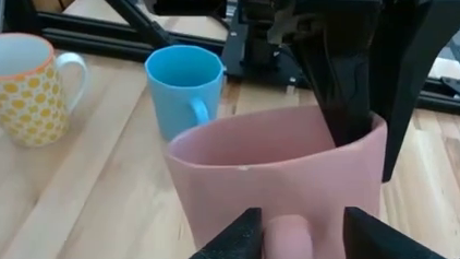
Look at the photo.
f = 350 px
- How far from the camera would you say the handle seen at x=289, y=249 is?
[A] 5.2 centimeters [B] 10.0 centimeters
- [B]
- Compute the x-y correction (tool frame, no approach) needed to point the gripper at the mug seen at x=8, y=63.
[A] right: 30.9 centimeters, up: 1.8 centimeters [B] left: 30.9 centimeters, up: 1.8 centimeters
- [B]
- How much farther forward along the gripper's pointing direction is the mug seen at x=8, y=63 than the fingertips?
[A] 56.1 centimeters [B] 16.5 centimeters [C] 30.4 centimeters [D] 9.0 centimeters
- [C]
